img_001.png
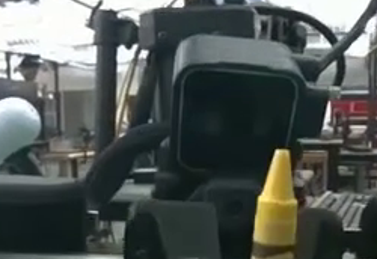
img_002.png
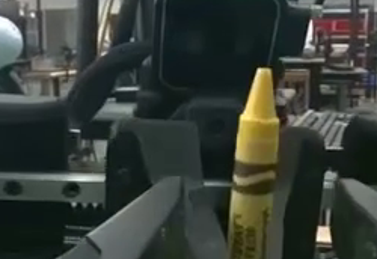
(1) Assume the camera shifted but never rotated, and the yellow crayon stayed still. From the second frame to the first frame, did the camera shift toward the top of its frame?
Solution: Yes
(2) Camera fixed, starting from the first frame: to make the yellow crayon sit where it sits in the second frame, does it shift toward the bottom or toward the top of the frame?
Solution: Toward the top
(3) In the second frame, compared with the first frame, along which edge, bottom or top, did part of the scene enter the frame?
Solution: Bottom
